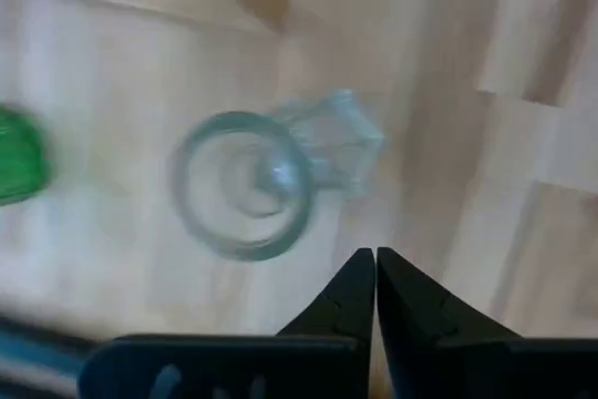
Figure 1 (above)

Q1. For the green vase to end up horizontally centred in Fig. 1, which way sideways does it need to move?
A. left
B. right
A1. B. right

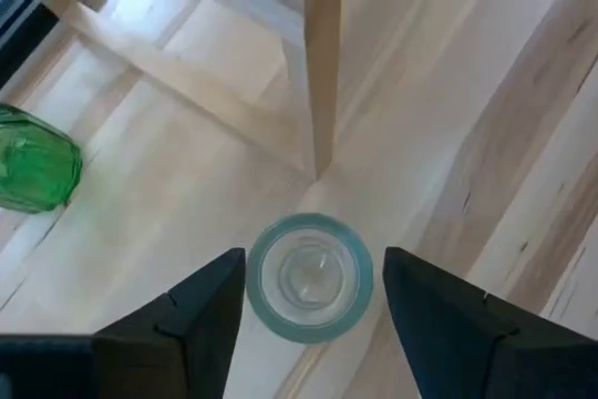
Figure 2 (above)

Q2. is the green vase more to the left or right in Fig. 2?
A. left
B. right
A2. A. left

